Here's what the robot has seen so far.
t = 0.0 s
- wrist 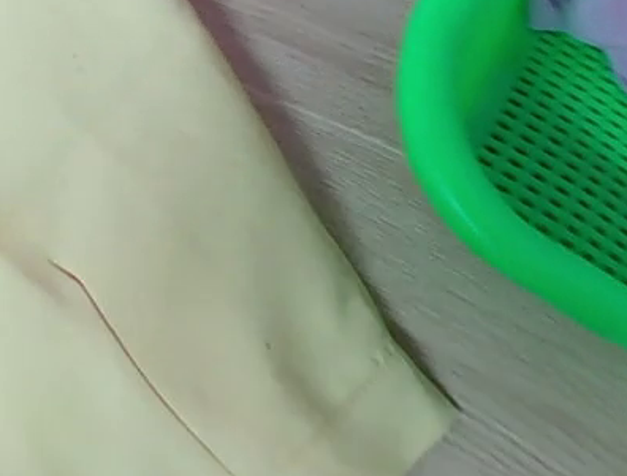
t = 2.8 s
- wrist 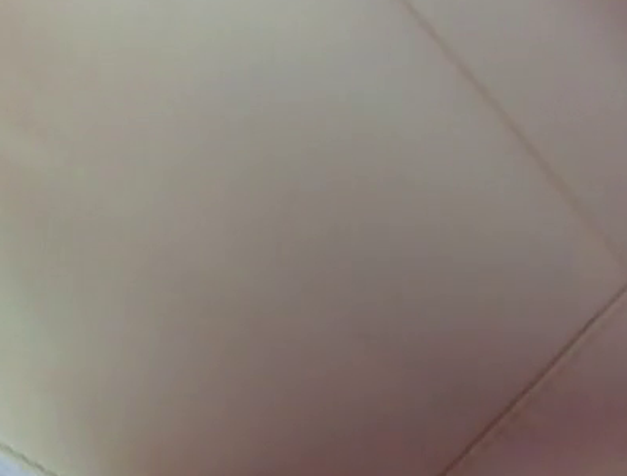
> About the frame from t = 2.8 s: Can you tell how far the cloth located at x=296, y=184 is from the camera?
Roughly 96 mm.
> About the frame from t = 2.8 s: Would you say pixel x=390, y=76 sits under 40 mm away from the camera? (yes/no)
No
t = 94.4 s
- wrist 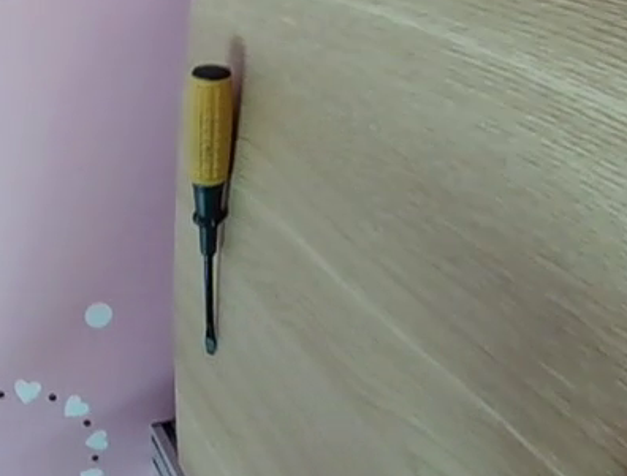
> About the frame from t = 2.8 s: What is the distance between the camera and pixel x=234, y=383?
Estimated at 105 mm.
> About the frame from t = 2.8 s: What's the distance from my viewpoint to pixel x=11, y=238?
Approximately 100 mm.
